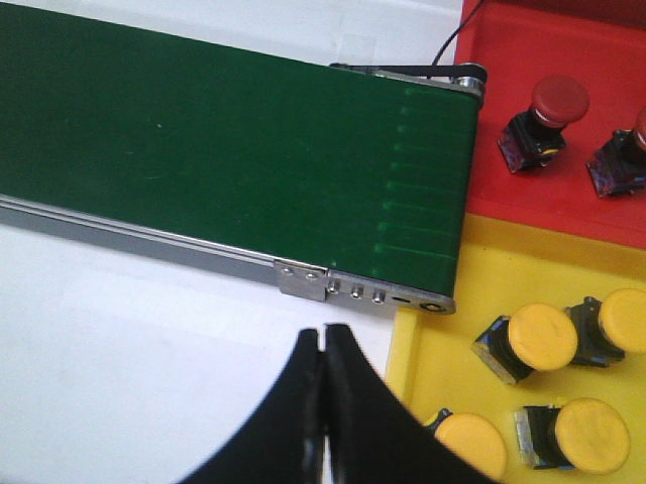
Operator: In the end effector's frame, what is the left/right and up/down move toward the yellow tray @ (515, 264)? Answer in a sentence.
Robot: The alignment correction needed for the yellow tray @ (515, 264) in the end effector's frame is 14.2 centimetres to the right and 8.4 centimetres down.
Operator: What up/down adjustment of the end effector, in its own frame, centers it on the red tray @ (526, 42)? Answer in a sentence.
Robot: The up/down move of the end effector in its own frame that lines it up with the red tray @ (526, 42) is 7.1 centimetres up.
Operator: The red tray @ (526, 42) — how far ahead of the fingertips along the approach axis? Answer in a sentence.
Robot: Along the gripper's pointing direction, the red tray @ (526, 42) lies ahead of the fingertips by 38.8 centimetres.
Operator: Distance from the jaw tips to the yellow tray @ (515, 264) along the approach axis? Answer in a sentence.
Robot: The gripper's remaining advance to be level with the yellow tray @ (515, 264) is 24.5 centimetres.
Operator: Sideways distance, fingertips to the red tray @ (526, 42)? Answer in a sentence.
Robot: Taken left-right from the claw, the red tray @ (526, 42) is located 18.1 centimetres to the right.
